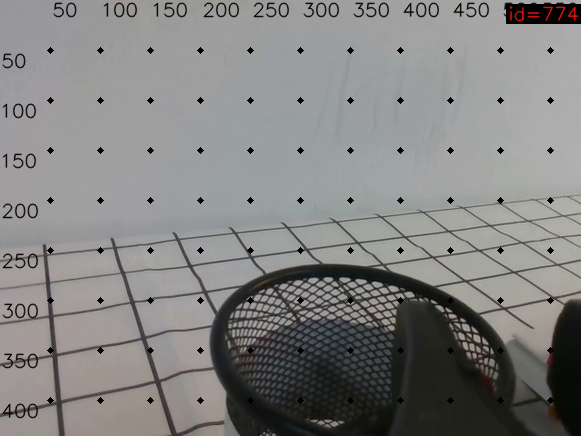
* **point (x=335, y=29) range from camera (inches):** 17.3
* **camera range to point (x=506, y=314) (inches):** 15.0
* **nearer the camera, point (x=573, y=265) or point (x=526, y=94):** point (x=573, y=265)
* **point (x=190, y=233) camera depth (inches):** 18.5
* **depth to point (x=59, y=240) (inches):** 17.1
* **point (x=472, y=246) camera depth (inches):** 18.9
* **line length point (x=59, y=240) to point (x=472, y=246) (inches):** 13.5
